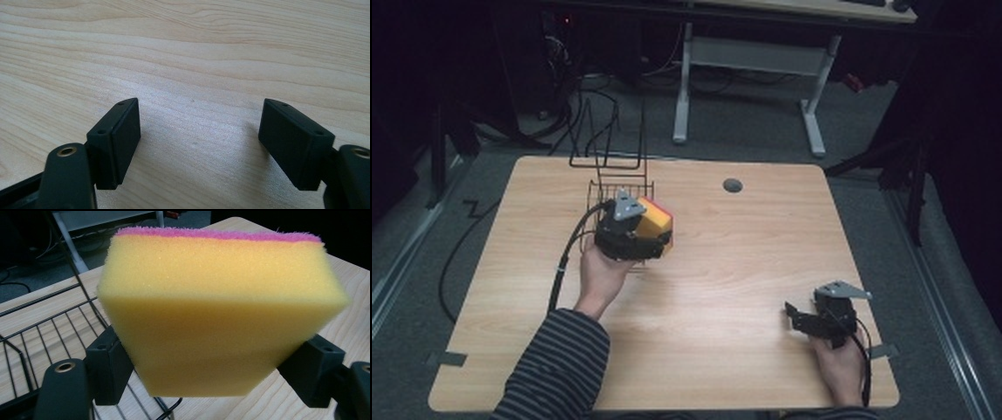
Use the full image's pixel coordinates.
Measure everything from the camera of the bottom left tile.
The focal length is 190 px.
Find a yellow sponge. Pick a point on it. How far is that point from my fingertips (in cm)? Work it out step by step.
Where the fingertips would meet: at (201, 328), depth ≈ 11.4 cm
Yellow sponge: at (218, 310), depth ≈ 4.9 cm
Ahead = object depth - fingertip depth = 4.9 - 11.4 = -6.5 cm
Right of the fingertips ≈ -0.1 cm
Down from the fingertips ≈ -0.9 cm
Straight-line distance = √(ahead² + right² + down²) = √((-6.5)² + (-0.1)² + (-0.9)²) = 6.6 cm
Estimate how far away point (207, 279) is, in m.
0.047
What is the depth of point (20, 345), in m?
0.258
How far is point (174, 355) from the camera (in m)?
0.072
